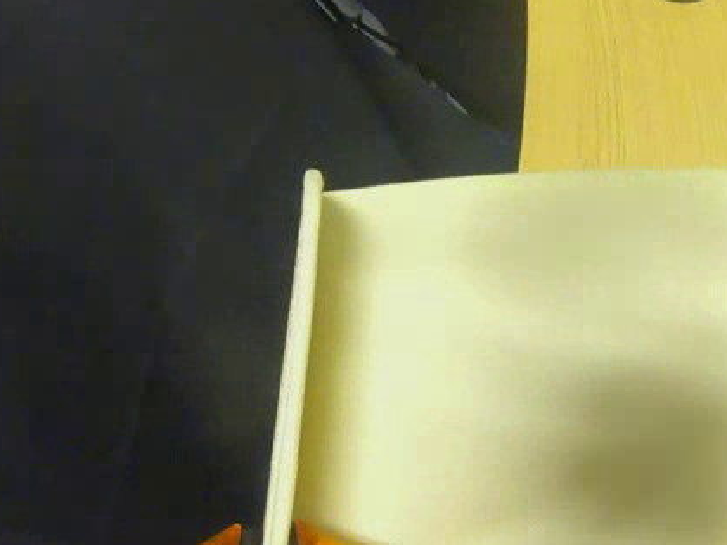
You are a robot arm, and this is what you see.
1. What's the camera's distance to the point at x=57, y=21? Report lengths in mm.
~456mm.
2. Which of these is closer to the viewer: the wooden tabletop @ x=665, y=76 or the point at x=168, y=540?
The wooden tabletop @ x=665, y=76.
3. Who's farther from the camera here, the point at x=215, y=125 or the point at x=348, y=109?
The point at x=348, y=109.
4. Distance from the wooden tabletop @ x=665, y=76 to the point at x=348, y=109? Report lengths in mm.
~528mm.
5. Checking: how far is the point at x=118, y=473 from my camera right now? Report lengths in mm.
~546mm.
6. How distant is the point at x=215, y=125 from the point at x=426, y=87? Report lengths in mm.
~489mm.
7. Depth of the point at x=426, y=87 from the viewer? Report lengths in mm.
~975mm.
